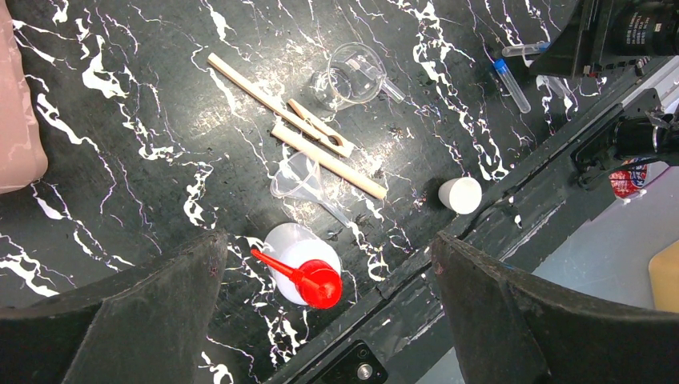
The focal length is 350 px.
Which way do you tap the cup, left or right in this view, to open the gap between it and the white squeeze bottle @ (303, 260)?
Right
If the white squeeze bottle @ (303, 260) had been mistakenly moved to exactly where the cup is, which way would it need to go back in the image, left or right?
Left
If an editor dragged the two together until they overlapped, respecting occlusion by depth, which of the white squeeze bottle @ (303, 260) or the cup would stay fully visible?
The white squeeze bottle
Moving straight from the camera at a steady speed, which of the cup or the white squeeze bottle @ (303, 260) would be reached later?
The cup
